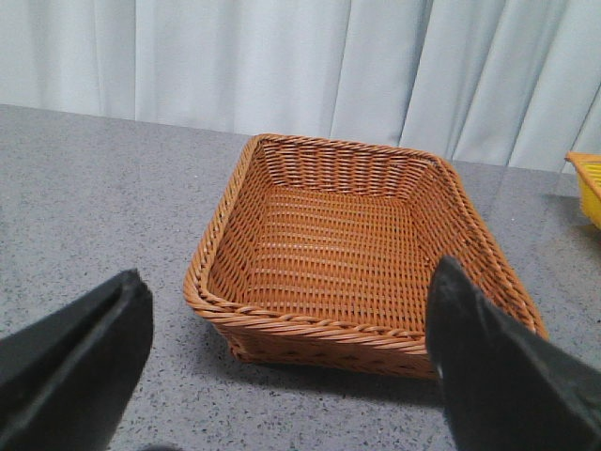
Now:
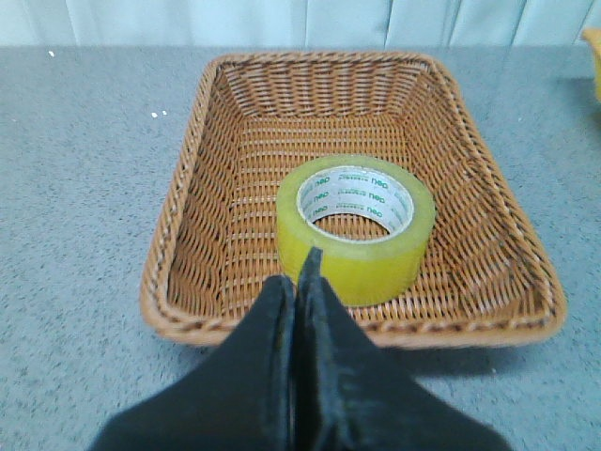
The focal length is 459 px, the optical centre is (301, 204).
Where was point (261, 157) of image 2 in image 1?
[286, 215]
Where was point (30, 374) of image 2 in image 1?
hidden
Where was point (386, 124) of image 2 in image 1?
[396, 205]
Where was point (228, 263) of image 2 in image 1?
[250, 290]
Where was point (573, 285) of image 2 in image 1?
hidden
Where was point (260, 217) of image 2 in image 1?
[282, 259]
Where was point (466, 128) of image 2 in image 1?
[465, 207]
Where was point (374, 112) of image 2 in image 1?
[385, 195]
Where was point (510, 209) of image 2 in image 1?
[501, 267]
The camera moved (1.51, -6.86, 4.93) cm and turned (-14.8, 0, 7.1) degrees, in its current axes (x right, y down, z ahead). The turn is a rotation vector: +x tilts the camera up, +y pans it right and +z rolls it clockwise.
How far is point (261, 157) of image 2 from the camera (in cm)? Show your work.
In image 1: (286, 215)
Lens distortion: small
Corrected for the turn = (286, 215) rotated by (14.8, 0, -7.1) degrees = (280, 97)
Shift in y = 97 - 157 = -60 px
Pixels from centre = 97 - 204 = -107 px
Depth = (focal length × move down - pixels from centre × move ahead) / shift = (459 × (-6.86) - (-107) × 4.93) / (-60) = (-3148.74 - (-527.51)) / (-60) = -2621.23 / (-60) = 43.7 cm
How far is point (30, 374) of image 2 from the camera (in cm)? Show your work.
In image 1: hidden, so can't triangulate
Estimated depth ≈ 28.8 cm
